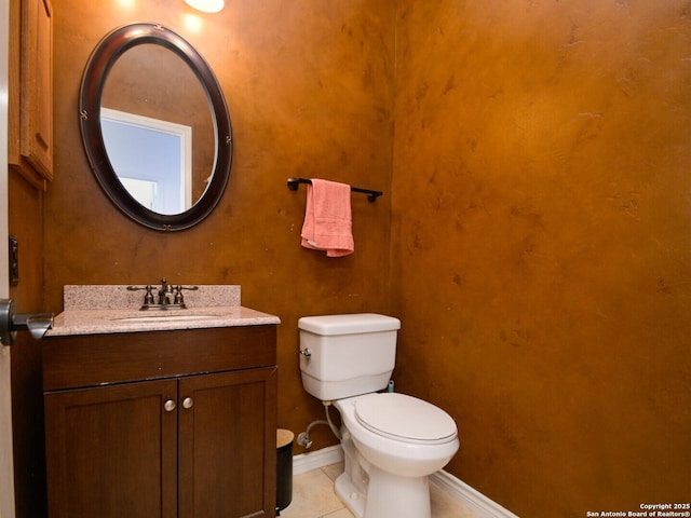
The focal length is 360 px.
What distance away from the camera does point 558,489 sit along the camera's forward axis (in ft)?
4.30

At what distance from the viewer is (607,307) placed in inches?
47.1

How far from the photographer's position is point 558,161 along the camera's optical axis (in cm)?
133

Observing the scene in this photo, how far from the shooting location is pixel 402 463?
127 centimetres

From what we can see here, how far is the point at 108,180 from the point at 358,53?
143 cm

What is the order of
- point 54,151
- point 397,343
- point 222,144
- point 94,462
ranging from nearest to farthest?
point 94,462, point 54,151, point 222,144, point 397,343

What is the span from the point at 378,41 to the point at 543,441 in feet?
6.99

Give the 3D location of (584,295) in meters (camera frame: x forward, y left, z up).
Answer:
(1.25, -0.82, -0.12)

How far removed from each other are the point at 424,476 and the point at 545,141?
1.34m

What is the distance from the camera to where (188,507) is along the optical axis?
1188 mm

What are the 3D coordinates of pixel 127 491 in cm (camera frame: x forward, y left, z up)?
(111, 66, -71)

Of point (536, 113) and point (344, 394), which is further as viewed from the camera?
point (344, 394)

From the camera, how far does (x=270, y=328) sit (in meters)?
1.33

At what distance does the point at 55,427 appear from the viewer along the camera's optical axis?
1022mm

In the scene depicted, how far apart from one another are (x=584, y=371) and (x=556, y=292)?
280 mm

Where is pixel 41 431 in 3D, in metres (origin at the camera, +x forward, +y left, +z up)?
(1.29, 1.08, -0.61)

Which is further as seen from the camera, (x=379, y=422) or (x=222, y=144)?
(x=222, y=144)

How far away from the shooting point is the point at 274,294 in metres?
1.78

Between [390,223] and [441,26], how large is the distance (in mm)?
1032

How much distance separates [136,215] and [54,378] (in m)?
0.68

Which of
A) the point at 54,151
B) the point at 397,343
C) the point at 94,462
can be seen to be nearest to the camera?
the point at 94,462

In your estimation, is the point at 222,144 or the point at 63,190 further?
the point at 222,144

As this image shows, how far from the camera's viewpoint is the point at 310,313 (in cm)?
188
